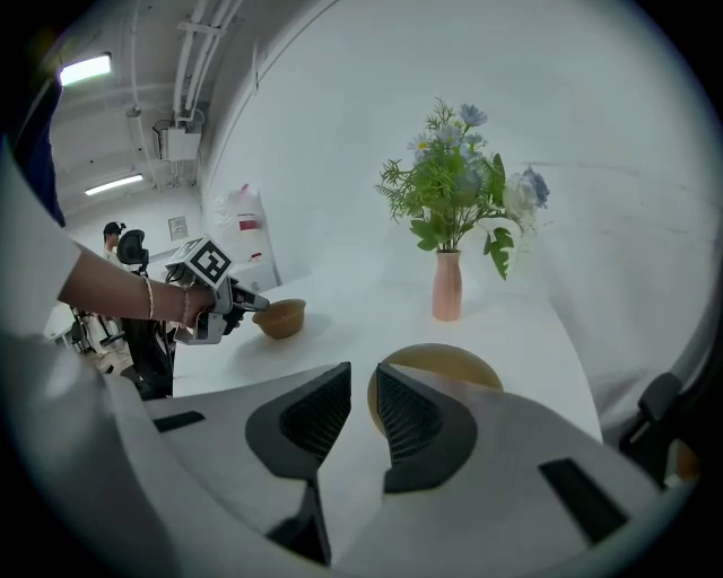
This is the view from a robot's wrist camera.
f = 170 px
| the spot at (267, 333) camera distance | 31 centimetres |
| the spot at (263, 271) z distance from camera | 104 centimetres |
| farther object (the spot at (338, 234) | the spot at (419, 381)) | The spot at (338, 234) |
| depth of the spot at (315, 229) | 72 centimetres |
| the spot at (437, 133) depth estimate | 14 centimetres |
